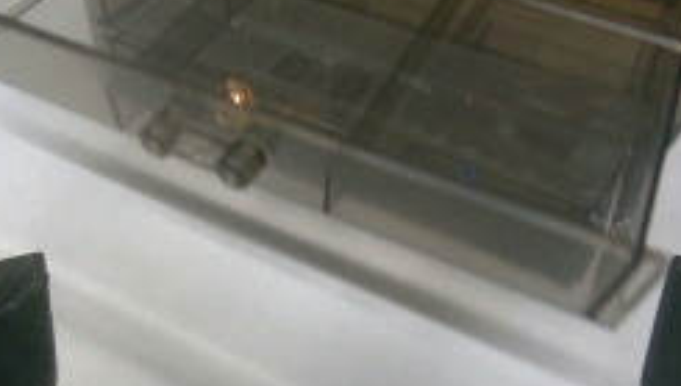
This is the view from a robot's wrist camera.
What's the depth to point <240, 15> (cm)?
Approx. 21.8 centimeters
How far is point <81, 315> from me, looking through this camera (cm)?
Approx. 21.7 centimeters
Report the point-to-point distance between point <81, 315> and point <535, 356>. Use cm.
Approx. 16.9 centimeters
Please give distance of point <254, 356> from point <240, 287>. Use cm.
Approx. 3.1 centimeters
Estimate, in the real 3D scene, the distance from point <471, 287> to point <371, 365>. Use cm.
Approx. 5.5 centimeters
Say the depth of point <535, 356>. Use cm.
Approx. 22.5 centimeters
